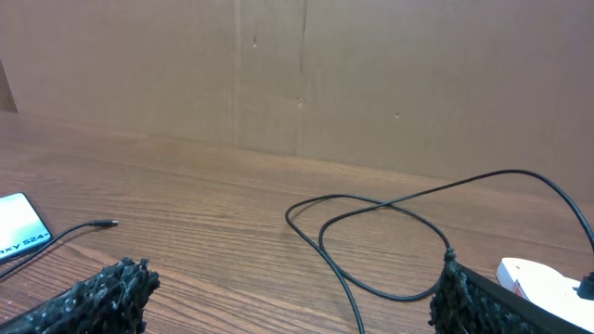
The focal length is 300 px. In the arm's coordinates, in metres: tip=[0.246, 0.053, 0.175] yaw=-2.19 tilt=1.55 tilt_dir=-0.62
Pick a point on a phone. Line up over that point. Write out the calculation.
Phone: at (25, 235)
Going straight down, the gripper lands: below the image
Gap right in the image ≈ -0.324 m
Gap up in the image ≈ 0.222 m
Image right, in the arm's axes = (cos(yaw), sin(yaw)) = (cos(-2.19), sin(-2.19)) = (-0.580, -0.814)
Image up, in the arm's axes = (-sin(yaw), cos(yaw)) = (0.814, -0.580)
Move = gap right × image right + gap up × image up = -0.324 × (-0.580, -0.814) + 0.222 × (0.814, -0.580) = (0.369, 0.135) m
Goal = tip + move = (0.246, 0.053) + (0.369, 0.135) = (0.615, 0.188) m
Length of the move = √(0.369² + 0.135²) = 0.393 m
Lined up before moving (within 0.02 m)? 0.393 ≥ 0.02, so no
